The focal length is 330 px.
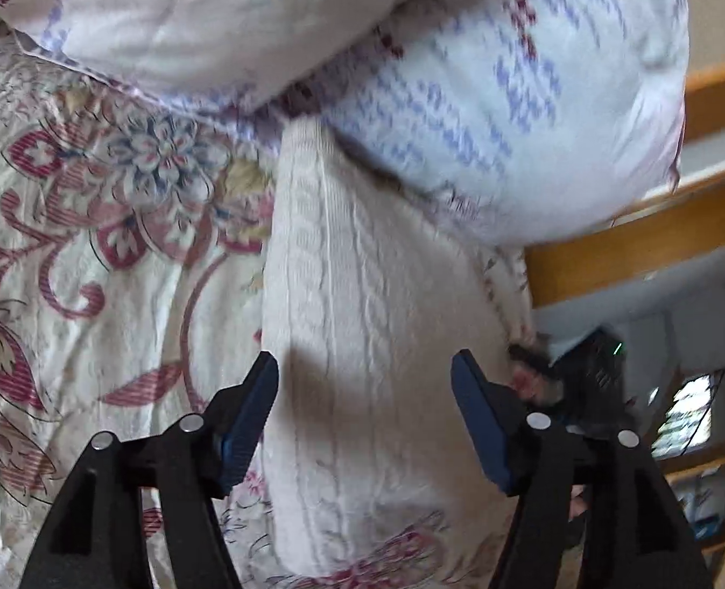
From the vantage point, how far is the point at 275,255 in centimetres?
17.5

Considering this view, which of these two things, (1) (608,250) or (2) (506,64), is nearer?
(2) (506,64)

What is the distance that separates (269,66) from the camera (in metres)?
0.13

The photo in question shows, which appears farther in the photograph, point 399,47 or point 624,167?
point 624,167

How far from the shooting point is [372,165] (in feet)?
0.88

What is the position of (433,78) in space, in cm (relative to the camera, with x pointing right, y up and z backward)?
(4.7, 14.3, -18.2)

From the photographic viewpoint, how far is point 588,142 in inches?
8.55

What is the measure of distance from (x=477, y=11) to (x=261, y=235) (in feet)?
0.61

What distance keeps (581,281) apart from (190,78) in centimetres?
206.2

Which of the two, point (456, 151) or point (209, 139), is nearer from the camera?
point (209, 139)

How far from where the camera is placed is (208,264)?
5.91 inches

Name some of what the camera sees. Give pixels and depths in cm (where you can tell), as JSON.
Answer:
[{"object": "cream cable-knit sweater", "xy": [368, 334]}, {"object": "pillows", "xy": [476, 86], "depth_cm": 18.4}]

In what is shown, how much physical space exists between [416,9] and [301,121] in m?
0.11

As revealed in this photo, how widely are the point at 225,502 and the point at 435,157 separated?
0.913ft

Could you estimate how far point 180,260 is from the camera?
0.455 feet

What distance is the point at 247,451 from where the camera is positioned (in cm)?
8.3

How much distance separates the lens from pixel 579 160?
0.783 feet

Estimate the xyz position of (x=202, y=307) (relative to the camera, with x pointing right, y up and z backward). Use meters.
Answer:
(-0.076, -0.007, -0.143)
